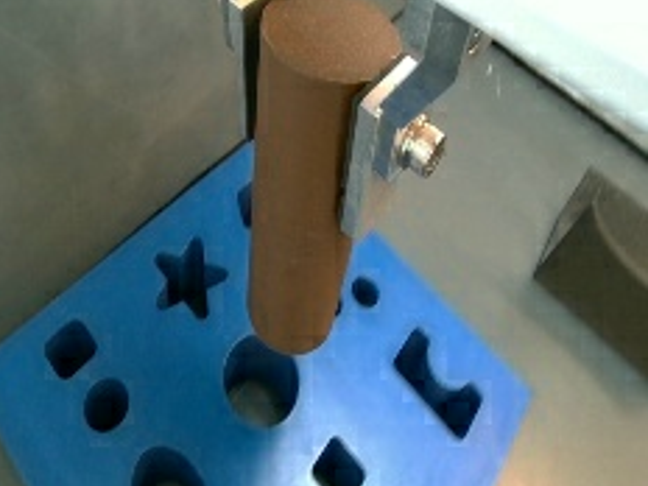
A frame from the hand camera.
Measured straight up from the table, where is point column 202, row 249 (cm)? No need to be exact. 5 centimetres.
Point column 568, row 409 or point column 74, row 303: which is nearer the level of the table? Point column 568, row 409.
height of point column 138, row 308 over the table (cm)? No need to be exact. 5 centimetres.
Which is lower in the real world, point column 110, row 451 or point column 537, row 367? Point column 537, row 367.
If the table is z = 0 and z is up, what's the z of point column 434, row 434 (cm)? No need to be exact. 5 centimetres.
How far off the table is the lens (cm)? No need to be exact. 28 centimetres.
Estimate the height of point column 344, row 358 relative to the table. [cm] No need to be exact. 5 centimetres.
